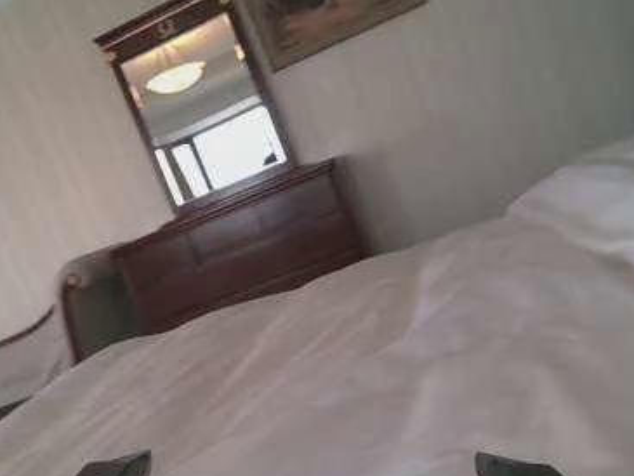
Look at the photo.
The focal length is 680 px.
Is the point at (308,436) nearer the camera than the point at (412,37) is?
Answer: Yes
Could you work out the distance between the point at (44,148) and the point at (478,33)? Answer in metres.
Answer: 2.26
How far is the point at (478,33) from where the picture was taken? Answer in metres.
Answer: 3.28
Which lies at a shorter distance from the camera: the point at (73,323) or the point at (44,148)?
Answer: point at (73,323)
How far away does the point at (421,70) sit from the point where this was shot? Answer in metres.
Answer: 3.33
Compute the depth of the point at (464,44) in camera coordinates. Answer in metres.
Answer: 3.30
